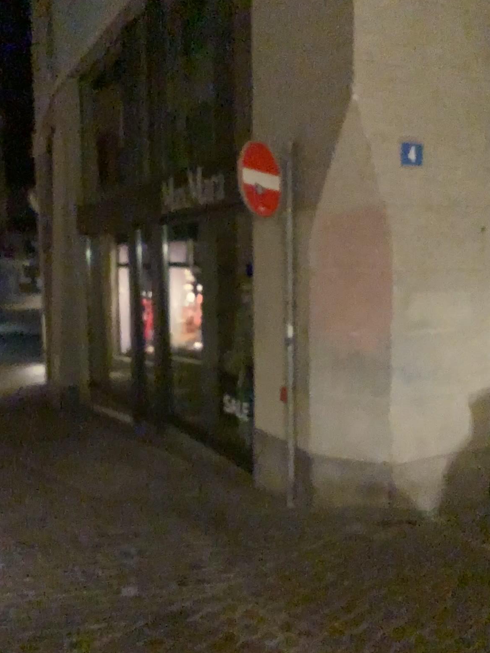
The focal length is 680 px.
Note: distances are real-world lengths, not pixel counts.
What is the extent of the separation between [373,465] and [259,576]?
1340 millimetres

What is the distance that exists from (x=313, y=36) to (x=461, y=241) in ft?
5.71

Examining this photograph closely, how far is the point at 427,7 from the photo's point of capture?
4526 millimetres

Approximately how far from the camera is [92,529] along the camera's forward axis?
4641 mm

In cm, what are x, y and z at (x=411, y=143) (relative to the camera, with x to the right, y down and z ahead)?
(112, -123, 462)

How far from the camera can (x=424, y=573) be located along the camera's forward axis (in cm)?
388

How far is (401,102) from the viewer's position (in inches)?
179

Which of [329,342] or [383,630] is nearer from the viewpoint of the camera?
[383,630]

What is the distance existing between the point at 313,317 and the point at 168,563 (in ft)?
6.47

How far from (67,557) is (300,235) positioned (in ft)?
8.69

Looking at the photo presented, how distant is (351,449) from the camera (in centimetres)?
482

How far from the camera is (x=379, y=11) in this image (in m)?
4.41

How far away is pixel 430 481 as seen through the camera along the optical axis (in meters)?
4.82

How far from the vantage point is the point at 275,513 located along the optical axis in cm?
486

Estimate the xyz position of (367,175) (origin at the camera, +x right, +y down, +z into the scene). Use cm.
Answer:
(80, -99, 451)

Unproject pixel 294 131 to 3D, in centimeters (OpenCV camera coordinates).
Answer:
(35, -139, 489)

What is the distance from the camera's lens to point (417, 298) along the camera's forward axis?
4.77 meters

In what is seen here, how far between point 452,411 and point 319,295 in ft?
4.17

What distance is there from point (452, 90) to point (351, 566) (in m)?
3.19
